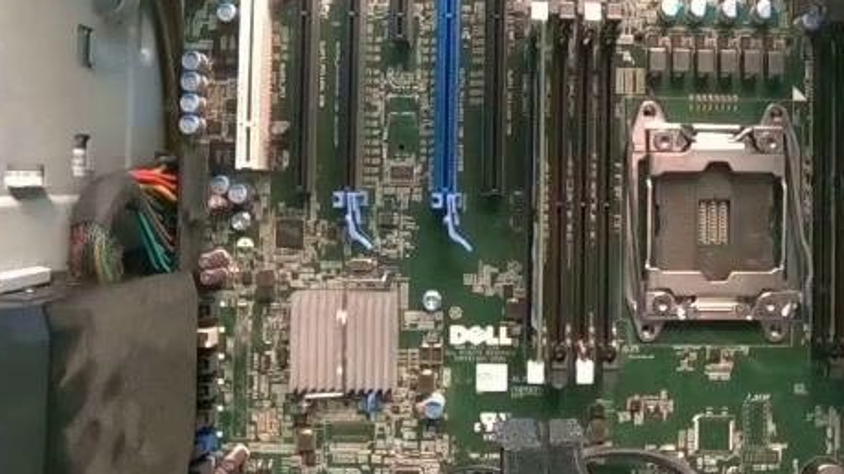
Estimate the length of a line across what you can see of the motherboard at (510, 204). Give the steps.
True span ~ 27.3 cm
Endpoints: (211, 209), (840, 200)
Apparent span = sqrt((840 - 211)**2 + (209 - 200)**2) = 629 px
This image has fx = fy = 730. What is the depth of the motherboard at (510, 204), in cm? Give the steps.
Depth = focal length * true span / apparent span = 730 * 27.3 / 629 = 31.7 cm
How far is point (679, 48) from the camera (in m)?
0.317
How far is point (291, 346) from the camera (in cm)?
30.5
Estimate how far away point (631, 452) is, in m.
0.306
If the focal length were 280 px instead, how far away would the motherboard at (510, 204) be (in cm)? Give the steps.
Depth = focal length * true span / apparent span = 280 * 27.3 / 629 = 12.2 cm
